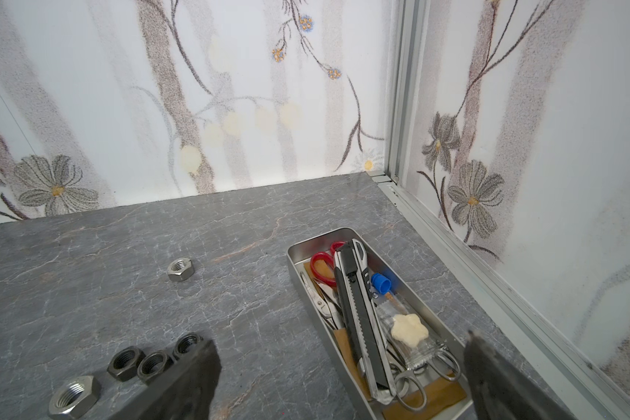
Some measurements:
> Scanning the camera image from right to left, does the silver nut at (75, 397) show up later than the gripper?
Yes.
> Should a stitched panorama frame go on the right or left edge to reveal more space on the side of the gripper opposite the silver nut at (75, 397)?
Right.
